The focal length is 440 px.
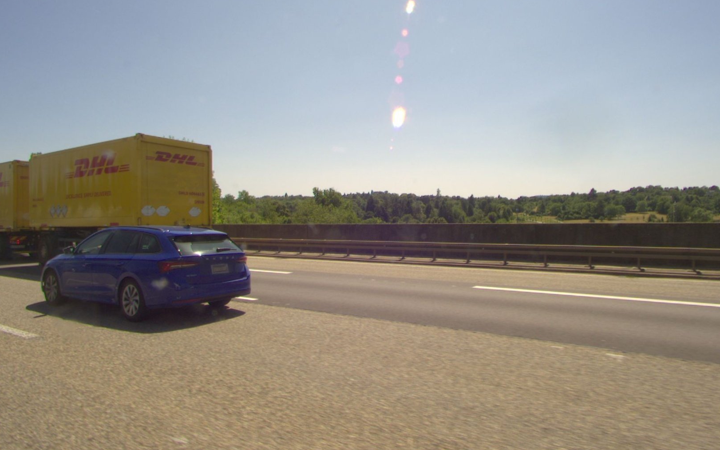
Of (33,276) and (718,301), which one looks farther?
(33,276)

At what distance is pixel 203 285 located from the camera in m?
6.49

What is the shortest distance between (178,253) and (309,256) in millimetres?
12144

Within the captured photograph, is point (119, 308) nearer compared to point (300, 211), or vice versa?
point (119, 308)

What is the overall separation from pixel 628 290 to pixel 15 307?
12.5 m

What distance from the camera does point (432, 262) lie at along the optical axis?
15.7 meters

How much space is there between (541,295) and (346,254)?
10.6m

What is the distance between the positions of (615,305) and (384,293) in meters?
4.57

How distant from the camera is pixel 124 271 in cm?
702

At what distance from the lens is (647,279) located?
1169cm

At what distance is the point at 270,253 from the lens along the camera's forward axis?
20.4 metres

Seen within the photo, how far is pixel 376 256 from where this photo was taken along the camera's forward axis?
58.5ft

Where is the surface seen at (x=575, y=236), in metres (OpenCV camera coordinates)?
(7.25, 0.37, 14.33)

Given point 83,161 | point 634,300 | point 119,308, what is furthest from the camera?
point 83,161

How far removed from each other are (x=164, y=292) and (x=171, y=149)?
8387mm

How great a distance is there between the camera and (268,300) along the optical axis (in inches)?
348

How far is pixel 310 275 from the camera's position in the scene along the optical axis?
13114 millimetres

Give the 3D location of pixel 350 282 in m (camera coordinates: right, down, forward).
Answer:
(-0.25, 1.45, 11.51)

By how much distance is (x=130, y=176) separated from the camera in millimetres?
13229

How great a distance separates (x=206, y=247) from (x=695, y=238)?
13577 mm

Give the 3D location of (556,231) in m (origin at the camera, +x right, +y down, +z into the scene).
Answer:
(6.75, 0.21, 14.67)

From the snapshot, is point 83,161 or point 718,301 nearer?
point 718,301

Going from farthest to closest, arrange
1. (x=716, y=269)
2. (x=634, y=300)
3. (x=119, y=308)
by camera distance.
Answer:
1. (x=716, y=269)
2. (x=634, y=300)
3. (x=119, y=308)
